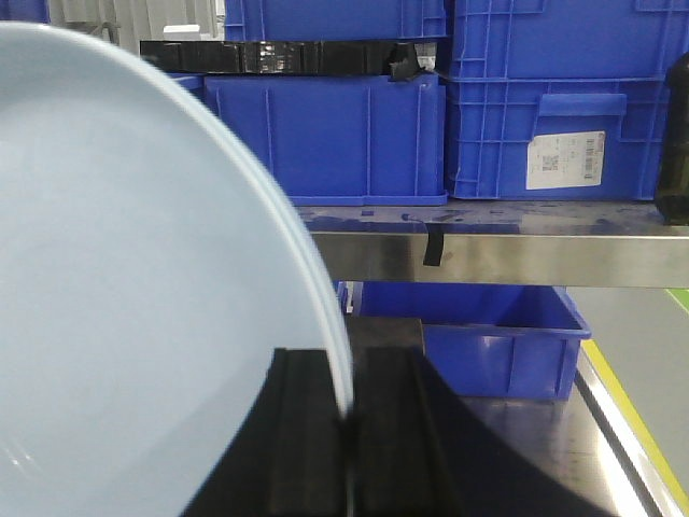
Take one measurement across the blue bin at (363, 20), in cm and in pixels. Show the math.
True size ≈ 29.8 cm
Opposite edges: (226, 20), (446, 20)
Size in the image = 446 − 226 = 220 px
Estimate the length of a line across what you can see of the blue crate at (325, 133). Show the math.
True size ≈ 17.3 cm
Opposite edges: (325, 77), (326, 204)
Size in the image = √((326 − 325)² + (204 − 77)²) = 127 px
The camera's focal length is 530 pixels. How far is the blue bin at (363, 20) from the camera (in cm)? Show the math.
Depth = focal length × true size / size in the image = 530 × 29.8 / 220 = 71.8 cm
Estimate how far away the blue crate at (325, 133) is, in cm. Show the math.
Depth = focal length × true size / size in the image = 530 × 17.3 / 127 = 72.2 cm
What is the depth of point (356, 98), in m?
0.734
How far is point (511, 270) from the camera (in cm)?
59.6
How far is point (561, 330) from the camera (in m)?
1.154
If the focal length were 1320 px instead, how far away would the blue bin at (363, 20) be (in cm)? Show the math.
Depth = focal length × true size / size in the image = 1320 × 29.8 / 220 = 178.8 cm
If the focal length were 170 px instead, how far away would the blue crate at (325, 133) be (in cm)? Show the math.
Depth = focal length × true size / size in the image = 170 × 17.3 / 127 = 23.2 cm
